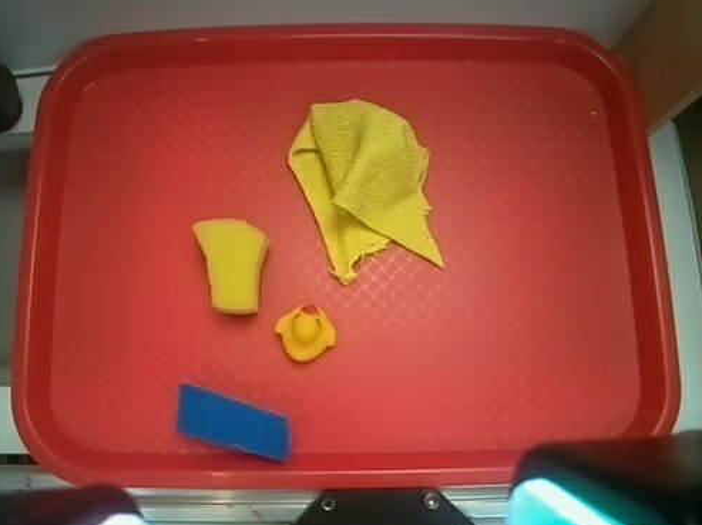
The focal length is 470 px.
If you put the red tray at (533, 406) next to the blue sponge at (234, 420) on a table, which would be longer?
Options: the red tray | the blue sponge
the red tray
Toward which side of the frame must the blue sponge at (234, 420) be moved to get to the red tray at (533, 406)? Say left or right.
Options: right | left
right
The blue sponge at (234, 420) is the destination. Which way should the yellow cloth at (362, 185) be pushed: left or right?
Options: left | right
left
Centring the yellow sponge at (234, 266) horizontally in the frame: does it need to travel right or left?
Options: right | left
right
